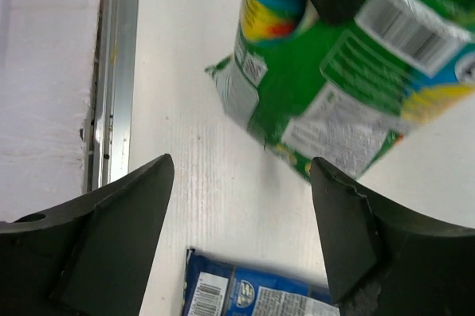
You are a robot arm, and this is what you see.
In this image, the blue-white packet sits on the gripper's left.
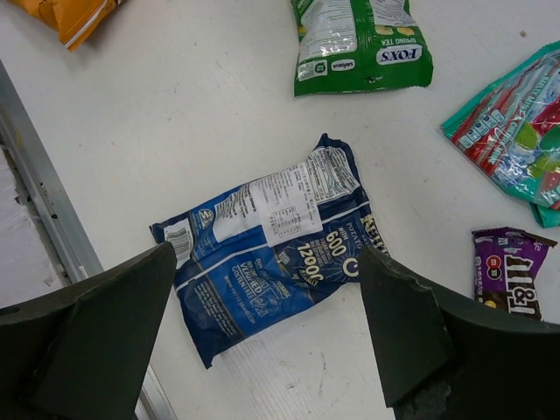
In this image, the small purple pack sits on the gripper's right.
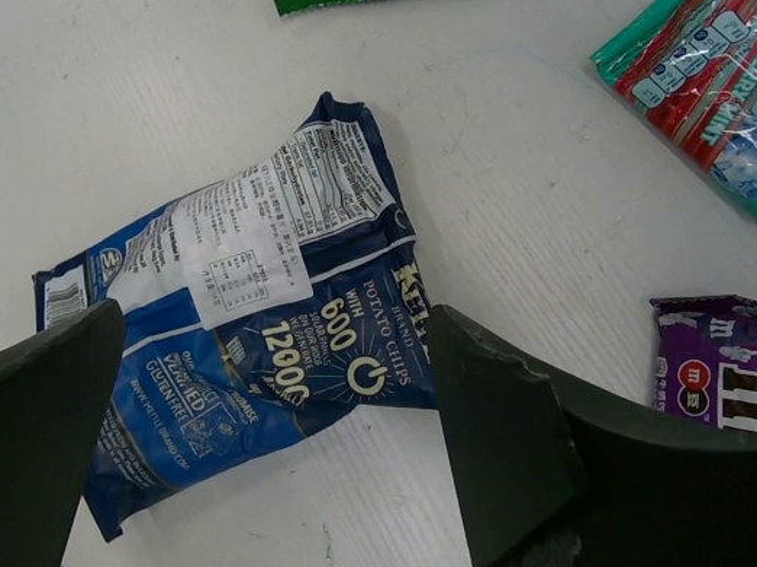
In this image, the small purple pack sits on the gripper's right.
